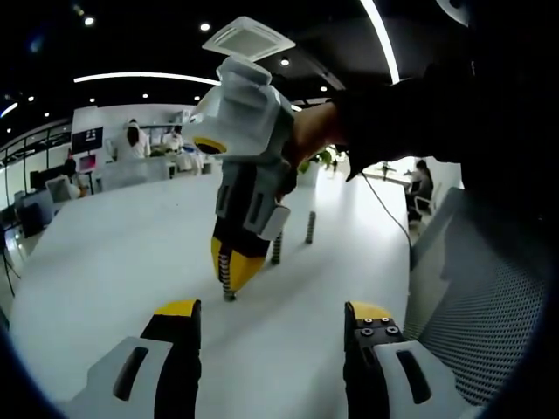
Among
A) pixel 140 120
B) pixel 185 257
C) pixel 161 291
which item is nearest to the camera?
pixel 161 291

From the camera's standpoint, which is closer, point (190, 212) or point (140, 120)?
point (190, 212)

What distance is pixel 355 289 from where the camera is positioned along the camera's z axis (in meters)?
0.210

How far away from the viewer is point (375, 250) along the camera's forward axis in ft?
1.009

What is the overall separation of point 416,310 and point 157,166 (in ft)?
4.541

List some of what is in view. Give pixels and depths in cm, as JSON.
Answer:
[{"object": "spring", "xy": [225, 271], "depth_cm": 17.6}, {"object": "pin", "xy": [231, 298], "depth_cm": 18.7}]

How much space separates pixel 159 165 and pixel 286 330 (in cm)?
127.1

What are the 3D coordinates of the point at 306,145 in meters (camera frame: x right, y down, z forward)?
(0.027, -0.065, 0.159)

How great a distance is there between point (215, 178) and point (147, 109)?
4.308 meters

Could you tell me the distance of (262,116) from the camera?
0.377ft

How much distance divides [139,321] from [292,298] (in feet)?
0.572

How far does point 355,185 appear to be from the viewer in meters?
1.134

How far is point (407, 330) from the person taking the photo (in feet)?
0.469

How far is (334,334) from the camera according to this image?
14.5cm

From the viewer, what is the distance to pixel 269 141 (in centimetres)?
12.7

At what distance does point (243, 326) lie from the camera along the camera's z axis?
0.153 metres

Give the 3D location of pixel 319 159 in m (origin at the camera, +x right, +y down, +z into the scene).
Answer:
(0.222, -0.296, 0.915)

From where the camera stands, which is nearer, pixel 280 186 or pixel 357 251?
pixel 280 186
